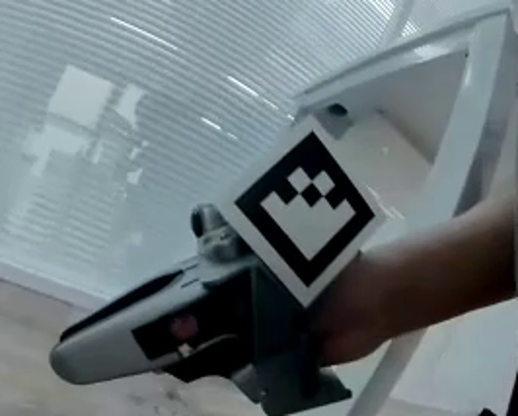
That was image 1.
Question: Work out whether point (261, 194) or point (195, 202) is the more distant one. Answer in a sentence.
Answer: Of point (261, 194) and point (195, 202), the one farther from the camera is point (195, 202).

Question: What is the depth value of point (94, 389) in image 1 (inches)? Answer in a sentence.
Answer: Relative to the camera, point (94, 389) in image 1 sits at a depth of 14.3 inches.

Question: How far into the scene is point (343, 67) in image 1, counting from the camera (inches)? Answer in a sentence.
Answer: Point (343, 67) in image 1 is at a depth of 26.5 inches.

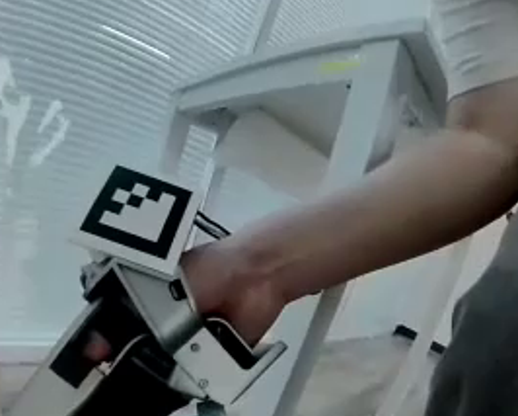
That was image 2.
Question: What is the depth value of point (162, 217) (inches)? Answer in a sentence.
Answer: The camera is separated from point (162, 217) by 6.4 inches.

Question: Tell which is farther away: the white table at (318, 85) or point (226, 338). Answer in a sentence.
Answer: In terms of distance to the camera, between the white table at (318, 85) and point (226, 338) the larger belongs to the white table at (318, 85).

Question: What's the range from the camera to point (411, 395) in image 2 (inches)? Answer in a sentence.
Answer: The image puts point (411, 395) in image 2 at a depth of 44.3 inches.

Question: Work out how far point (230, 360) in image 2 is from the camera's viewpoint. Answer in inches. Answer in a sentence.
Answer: From where the picture was taken, point (230, 360) in image 2 is about 6.1 inches away.

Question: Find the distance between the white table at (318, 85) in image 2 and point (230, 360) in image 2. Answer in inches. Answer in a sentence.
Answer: Going straight from the white table at (318, 85) in image 2 to point (230, 360) in image 2 covers 15.2 inches.

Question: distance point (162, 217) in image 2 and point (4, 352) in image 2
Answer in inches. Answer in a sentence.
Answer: Going straight from point (162, 217) in image 2 to point (4, 352) in image 2 covers 29.8 inches.

